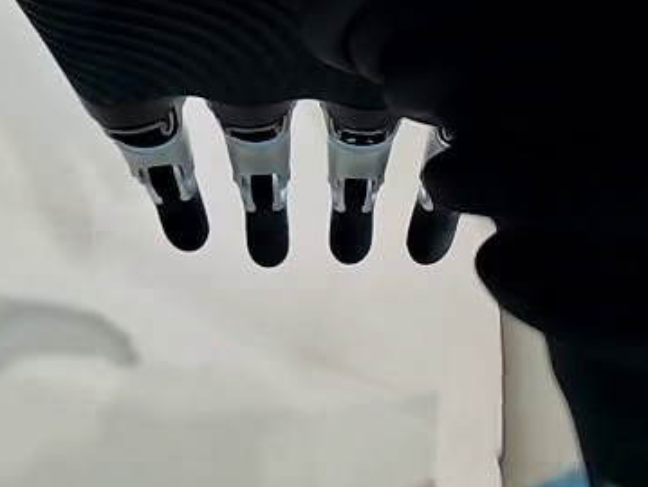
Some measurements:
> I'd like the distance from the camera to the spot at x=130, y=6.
The camera is 8.9 cm from the spot at x=130, y=6.
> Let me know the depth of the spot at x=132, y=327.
Roughly 24.9 cm from the viewpoint.
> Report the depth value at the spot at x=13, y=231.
Maybe 22.6 cm.
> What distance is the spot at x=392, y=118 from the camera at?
Depth: 13.4 cm.
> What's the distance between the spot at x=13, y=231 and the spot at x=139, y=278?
Estimated: 5.3 cm.
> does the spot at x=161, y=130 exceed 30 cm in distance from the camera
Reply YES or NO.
NO.
